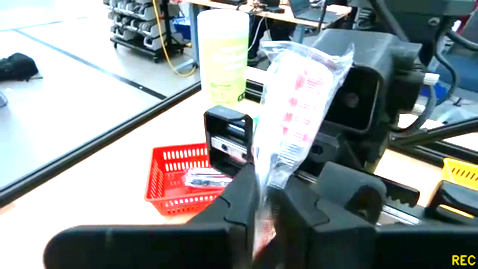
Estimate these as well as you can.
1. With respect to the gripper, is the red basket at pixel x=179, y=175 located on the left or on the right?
left
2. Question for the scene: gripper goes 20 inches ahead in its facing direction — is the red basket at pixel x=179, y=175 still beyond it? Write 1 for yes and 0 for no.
0
